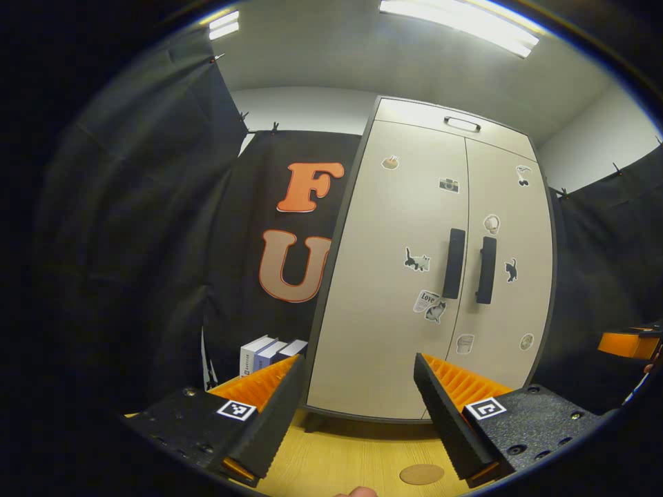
Q: Relative to the camera, is the point at <373, 188> nearer than the point at <214, 128>? Answer yes or no.
A: yes
Q: Distance, the point at <194, 317> to the point at <373, 188> in cm?
A: 80.7
Q: How far away from the viewer does the point at <411, 199> sit in cm?
A: 38.9
Q: The point at <415, 100> and the point at <194, 317>: which of them is farther from the lens?
A: point at <194, 317>
